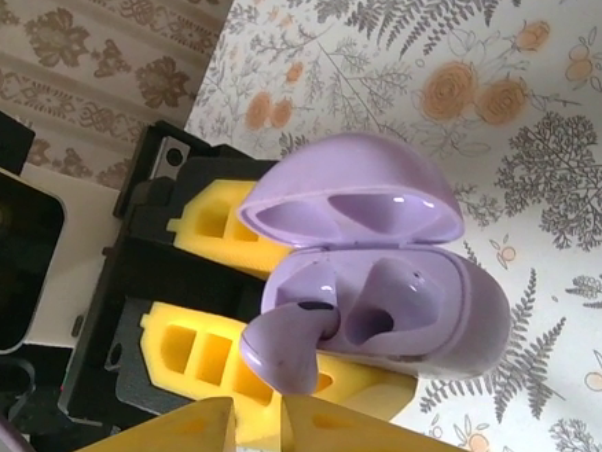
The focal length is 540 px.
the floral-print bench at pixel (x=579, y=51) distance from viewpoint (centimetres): 29.3
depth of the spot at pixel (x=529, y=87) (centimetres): 30.9
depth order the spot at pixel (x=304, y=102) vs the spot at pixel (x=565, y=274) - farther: spot at pixel (x=304, y=102)
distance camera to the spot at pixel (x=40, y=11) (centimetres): 56.9
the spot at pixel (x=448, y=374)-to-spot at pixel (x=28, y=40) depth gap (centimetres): 47.3
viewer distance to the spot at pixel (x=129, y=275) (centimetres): 14.9
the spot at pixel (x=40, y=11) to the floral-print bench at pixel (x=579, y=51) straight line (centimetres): 53.8
